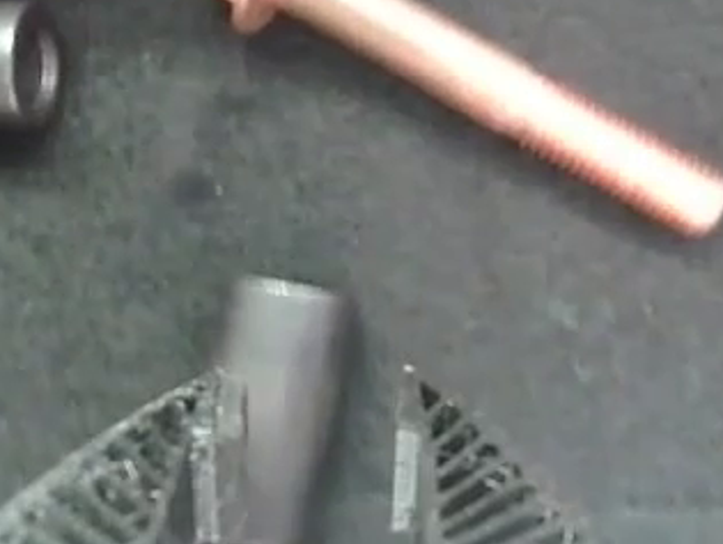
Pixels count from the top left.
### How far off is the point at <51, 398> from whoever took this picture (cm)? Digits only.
16.3

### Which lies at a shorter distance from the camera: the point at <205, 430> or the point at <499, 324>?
point at <205, 430>

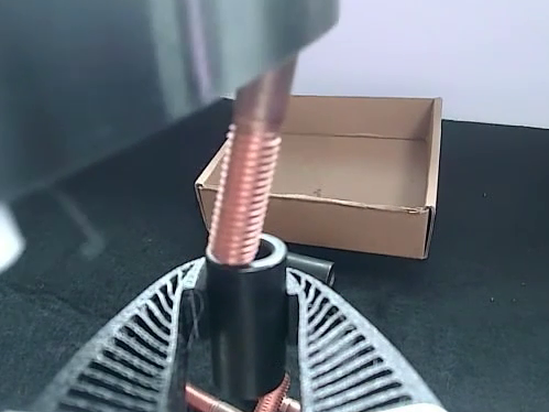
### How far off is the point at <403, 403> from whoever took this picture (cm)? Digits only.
8.4

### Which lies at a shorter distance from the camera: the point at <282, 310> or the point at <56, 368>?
point at <282, 310>

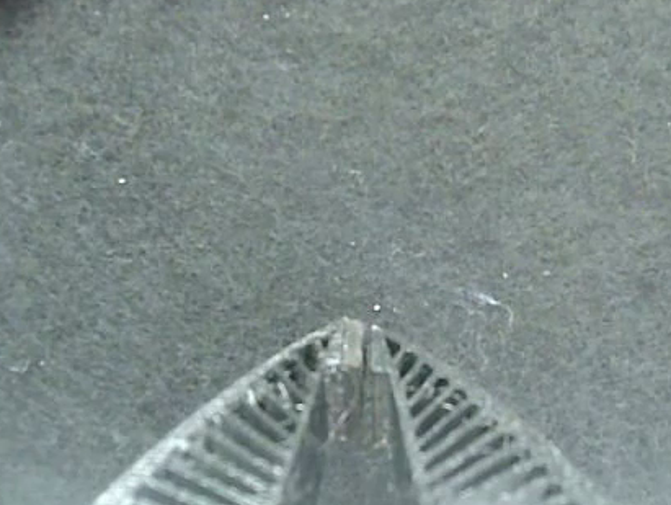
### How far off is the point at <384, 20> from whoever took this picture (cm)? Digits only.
15.7

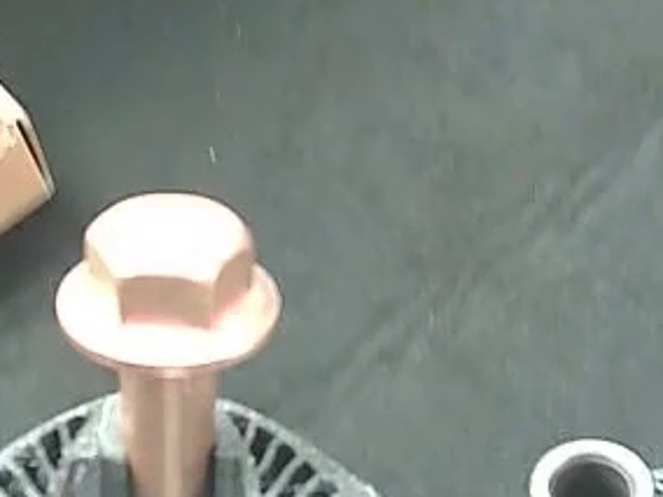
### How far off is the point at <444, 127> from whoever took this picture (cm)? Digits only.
32.1

